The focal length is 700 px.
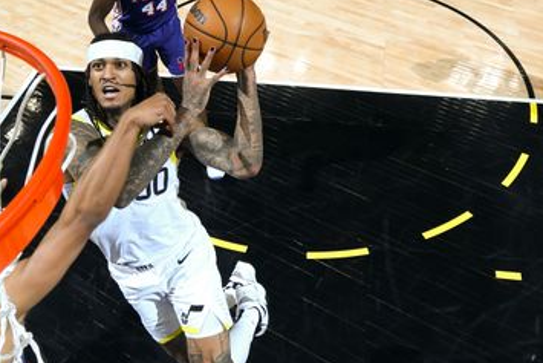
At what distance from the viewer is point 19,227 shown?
1855mm

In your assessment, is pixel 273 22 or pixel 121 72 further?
pixel 273 22

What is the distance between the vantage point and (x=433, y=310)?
11.9ft

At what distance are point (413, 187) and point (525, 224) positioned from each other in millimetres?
673

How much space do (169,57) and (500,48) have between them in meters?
2.67

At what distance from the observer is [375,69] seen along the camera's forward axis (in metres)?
5.25

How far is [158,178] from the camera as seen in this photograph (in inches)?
107

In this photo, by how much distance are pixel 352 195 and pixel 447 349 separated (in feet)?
3.66

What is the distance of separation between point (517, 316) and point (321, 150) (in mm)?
1585

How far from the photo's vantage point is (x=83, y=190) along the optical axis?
2.08m

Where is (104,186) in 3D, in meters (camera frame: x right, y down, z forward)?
(-0.48, 0.01, 2.05)

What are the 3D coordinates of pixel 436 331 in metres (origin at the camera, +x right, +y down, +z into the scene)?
(0.82, 0.73, 3.55)

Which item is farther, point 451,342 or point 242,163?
point 451,342

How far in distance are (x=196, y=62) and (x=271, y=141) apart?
2.25 meters

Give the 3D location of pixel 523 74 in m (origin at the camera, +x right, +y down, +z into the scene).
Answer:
(1.89, -0.80, 5.12)

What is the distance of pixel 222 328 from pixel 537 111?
2.91 m

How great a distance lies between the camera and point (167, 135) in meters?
2.46

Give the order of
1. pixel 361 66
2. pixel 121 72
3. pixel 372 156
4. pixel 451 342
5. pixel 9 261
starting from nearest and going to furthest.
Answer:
pixel 9 261 < pixel 121 72 < pixel 451 342 < pixel 372 156 < pixel 361 66

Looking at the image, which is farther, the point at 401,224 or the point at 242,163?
the point at 401,224

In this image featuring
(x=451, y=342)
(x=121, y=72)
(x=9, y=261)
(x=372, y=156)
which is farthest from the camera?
(x=372, y=156)

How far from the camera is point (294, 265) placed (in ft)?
12.7

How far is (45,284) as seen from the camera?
6.44ft

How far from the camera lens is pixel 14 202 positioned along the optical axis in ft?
6.03
